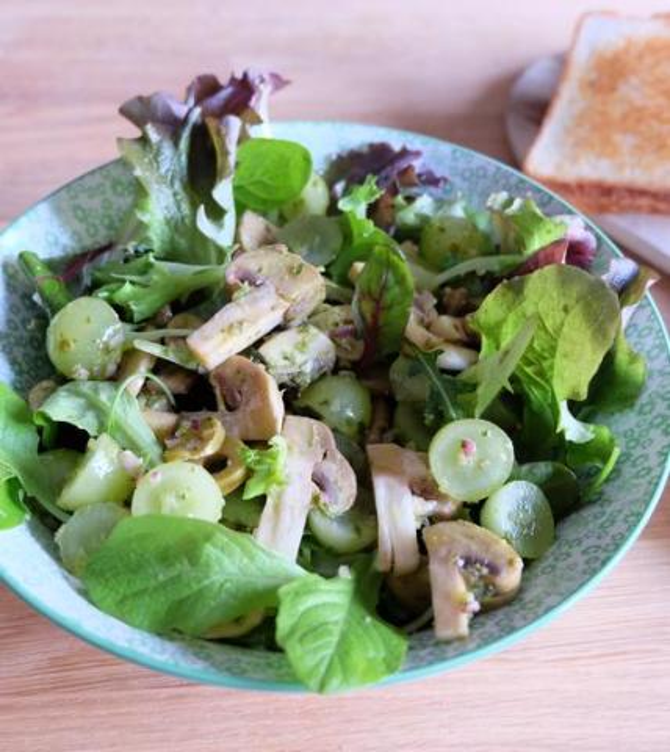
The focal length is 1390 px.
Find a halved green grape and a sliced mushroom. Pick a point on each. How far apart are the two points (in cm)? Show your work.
Halved green grape: at (179, 492), depth ≈ 36.7 cm
Sliced mushroom: at (306, 484), depth ≈ 38.3 cm
Difference in the image plane ≈ 3.3 cm
Depth difference = 38.3 - 36.7 = 1.6 cm
Distance = √(difference in the image plane² + depth difference²) = √(3.3² + 1.6²) = 3.7 cm
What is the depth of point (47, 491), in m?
0.39
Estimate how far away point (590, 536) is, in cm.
38.1
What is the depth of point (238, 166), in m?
0.45
